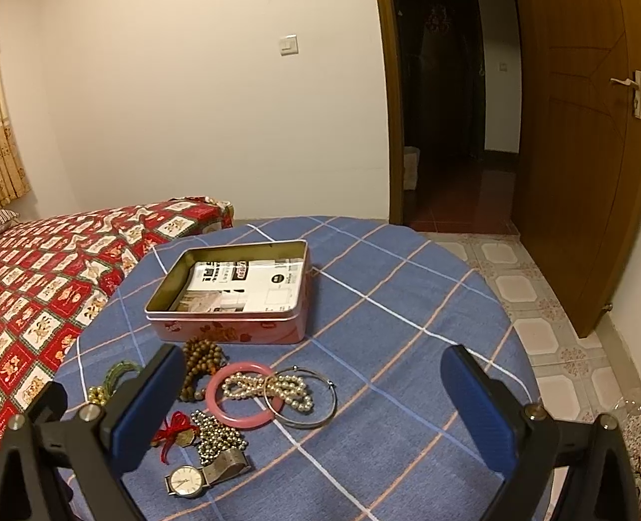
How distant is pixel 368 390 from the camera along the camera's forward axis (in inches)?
10.70

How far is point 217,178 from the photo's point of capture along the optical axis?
162.6 centimetres

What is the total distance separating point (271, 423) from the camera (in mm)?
251

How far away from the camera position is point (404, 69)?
2.392 m

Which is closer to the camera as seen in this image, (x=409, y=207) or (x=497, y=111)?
(x=409, y=207)

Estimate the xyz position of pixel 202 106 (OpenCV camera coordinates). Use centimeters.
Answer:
(-62.1, -82.5, 139.8)

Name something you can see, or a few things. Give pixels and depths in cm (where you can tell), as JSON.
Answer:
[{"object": "open pink tin", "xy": [230, 326], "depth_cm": 32.6}, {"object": "silver bead chain", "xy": [217, 436]}, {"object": "silver bangle", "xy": [320, 414]}, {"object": "blue checked round table", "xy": [395, 319], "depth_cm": 34.6}, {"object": "open wooden door", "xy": [579, 119]}, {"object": "pink bangle", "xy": [240, 411]}]

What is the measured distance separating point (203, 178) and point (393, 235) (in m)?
1.464

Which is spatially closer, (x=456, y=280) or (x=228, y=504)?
(x=228, y=504)

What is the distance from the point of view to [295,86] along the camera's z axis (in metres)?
1.297

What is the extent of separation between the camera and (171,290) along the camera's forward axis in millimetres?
405

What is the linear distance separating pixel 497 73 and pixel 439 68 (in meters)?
0.627

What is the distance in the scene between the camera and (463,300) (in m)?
0.343

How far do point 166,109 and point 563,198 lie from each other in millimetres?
2071

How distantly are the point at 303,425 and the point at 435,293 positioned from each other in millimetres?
224

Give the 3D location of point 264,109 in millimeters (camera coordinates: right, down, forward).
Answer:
(-276, -753, 1379)

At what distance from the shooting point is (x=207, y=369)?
0.300m

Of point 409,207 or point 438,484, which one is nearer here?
point 438,484
